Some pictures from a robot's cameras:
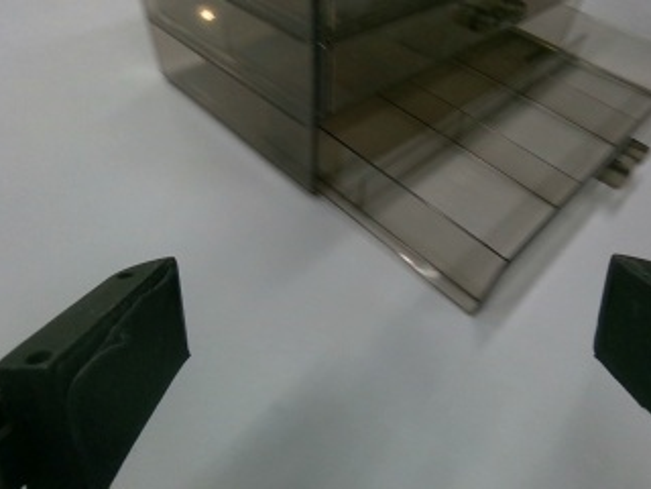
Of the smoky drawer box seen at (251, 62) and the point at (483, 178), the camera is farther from the point at (483, 178).
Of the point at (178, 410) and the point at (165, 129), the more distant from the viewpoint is the point at (165, 129).
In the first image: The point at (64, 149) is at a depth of 19.8 cm.
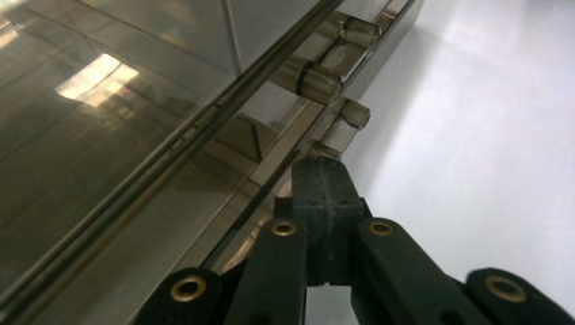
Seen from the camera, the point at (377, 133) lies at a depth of 14.0 cm.
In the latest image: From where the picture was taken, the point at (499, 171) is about 13.2 cm away.
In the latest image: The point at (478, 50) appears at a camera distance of 17.2 cm.
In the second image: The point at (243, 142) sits 7.2 cm from the camera.
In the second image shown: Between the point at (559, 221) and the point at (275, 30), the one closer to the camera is the point at (275, 30).
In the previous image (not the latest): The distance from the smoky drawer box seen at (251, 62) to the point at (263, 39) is 1.4 cm.
